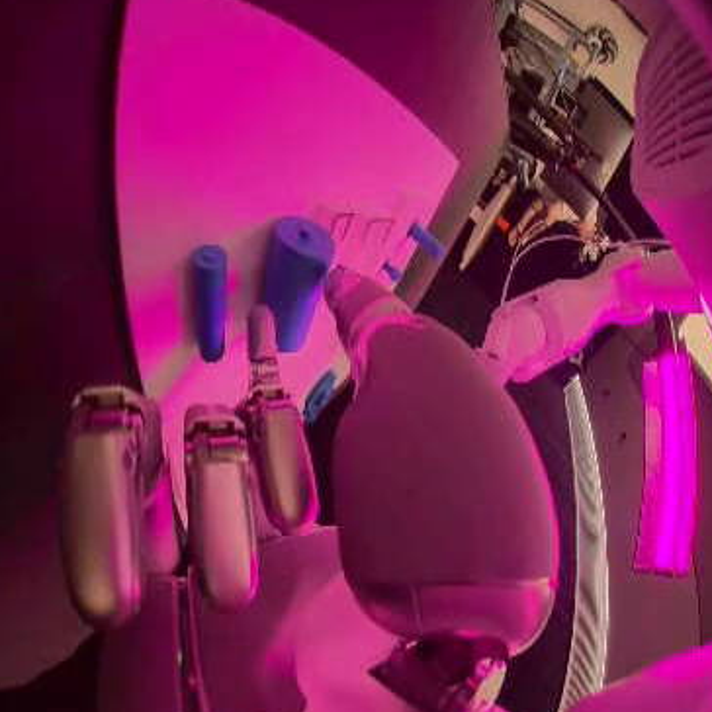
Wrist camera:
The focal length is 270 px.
closest between the spot at (133, 184) and the spot at (351, 222) = spot at (133, 184)
the slimmer blue peg near (210, 300)-to-thicker blue cylinder near (296, 280) depth gap (centimeters) = 3.2
the spot at (429, 196) camera range (centimeters) = 30.8
